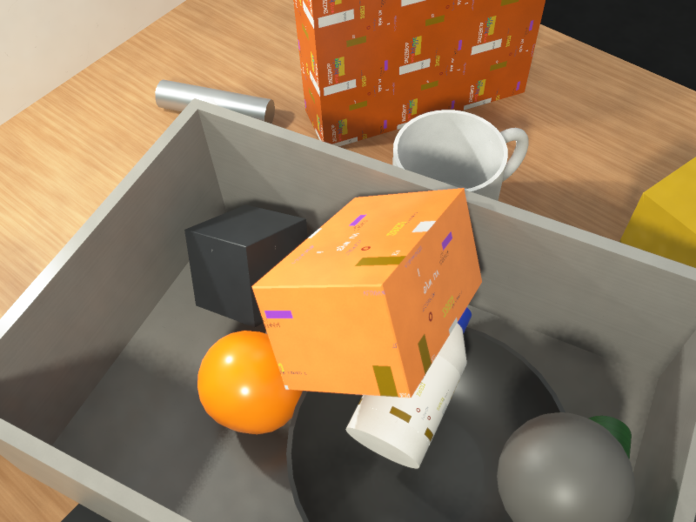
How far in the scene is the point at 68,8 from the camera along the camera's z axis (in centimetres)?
66.8

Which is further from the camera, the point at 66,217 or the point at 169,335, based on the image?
the point at 66,217

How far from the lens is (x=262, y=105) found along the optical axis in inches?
25.26

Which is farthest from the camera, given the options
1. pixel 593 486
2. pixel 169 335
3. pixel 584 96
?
pixel 584 96

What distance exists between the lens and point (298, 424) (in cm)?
44.7

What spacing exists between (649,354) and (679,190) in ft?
0.391

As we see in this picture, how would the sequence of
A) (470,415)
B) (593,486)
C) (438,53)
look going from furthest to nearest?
1. (438,53)
2. (470,415)
3. (593,486)

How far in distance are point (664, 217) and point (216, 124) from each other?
0.326 m

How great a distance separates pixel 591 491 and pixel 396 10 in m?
0.382

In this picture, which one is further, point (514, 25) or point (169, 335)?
point (514, 25)

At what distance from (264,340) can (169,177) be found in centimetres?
14.1

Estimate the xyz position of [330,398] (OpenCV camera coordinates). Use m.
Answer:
(-0.012, 0.092, 0.471)

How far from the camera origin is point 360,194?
0.493 meters

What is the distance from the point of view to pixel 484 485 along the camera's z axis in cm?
45.7

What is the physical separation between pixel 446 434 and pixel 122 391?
0.233 meters

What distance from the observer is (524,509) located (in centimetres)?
33.7

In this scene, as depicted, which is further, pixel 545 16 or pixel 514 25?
pixel 545 16

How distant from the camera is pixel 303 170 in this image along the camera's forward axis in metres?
0.503

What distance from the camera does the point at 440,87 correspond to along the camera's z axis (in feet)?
2.068

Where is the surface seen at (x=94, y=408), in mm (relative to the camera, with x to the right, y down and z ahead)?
(-181, 105, 501)

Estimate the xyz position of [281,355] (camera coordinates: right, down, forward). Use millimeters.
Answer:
(-37, 52, 387)

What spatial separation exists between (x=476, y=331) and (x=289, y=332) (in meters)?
0.155

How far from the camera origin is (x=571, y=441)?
335 millimetres
